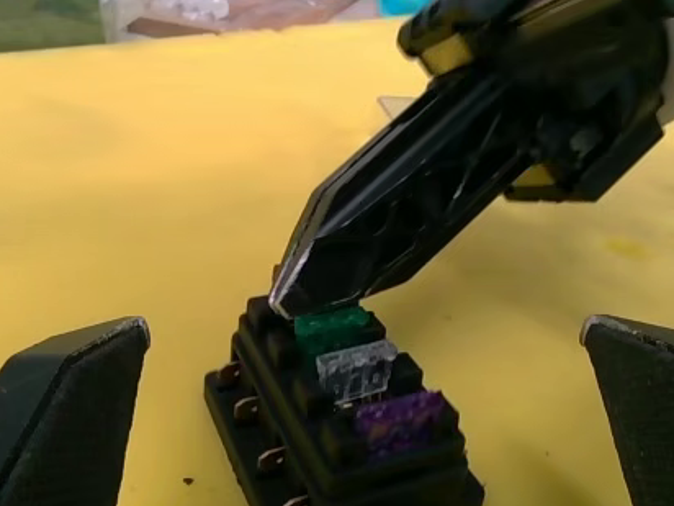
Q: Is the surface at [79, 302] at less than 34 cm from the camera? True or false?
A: True.
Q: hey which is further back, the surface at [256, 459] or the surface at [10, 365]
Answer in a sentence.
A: Comparing how far the surface at [256, 459] and the surface at [10, 365] are from the camera, the farther is the surface at [256, 459].
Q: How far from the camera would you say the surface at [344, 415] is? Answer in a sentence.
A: The surface at [344, 415] lies at roughly 13.7 cm from the camera.
